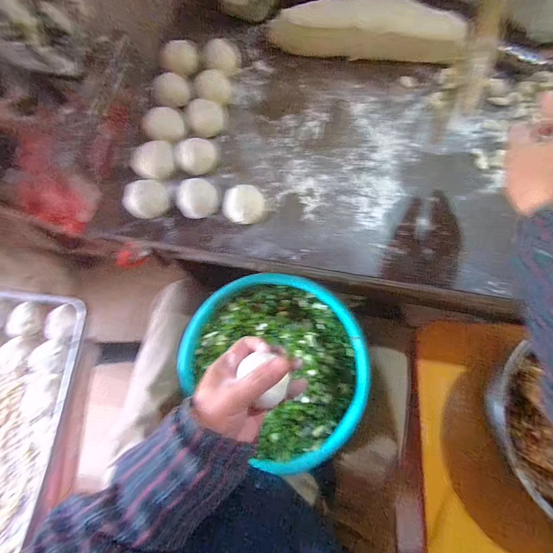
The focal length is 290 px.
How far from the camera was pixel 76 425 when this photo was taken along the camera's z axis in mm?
653

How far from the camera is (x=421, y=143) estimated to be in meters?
0.431

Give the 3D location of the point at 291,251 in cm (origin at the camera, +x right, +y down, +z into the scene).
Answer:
(2.0, -3.5, 38.6)

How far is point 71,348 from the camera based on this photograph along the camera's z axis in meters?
0.586

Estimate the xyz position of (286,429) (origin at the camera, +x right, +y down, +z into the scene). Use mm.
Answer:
(14, 219, 435)

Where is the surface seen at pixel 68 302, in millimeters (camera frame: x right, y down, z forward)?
(-440, 51, 613)

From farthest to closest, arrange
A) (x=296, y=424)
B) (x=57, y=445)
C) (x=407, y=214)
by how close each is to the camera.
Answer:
(x=57, y=445), (x=296, y=424), (x=407, y=214)

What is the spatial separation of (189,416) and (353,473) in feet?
0.943

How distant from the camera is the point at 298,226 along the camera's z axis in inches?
15.28

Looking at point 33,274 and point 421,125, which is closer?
point 421,125

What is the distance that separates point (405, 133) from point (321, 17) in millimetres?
209

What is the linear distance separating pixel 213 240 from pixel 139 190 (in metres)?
0.111

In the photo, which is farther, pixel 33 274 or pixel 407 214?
pixel 33 274

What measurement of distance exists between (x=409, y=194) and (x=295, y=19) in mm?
307

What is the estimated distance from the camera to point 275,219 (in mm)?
387

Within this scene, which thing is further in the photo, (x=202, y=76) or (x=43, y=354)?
(x=43, y=354)

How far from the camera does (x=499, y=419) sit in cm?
43.3

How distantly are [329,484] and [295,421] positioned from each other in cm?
8.8

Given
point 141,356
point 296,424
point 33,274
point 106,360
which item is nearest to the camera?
point 296,424

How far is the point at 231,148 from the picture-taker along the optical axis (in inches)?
15.98

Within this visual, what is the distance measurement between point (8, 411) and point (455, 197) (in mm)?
904

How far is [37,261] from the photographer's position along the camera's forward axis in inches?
39.99

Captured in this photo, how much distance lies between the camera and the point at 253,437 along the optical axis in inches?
11.23
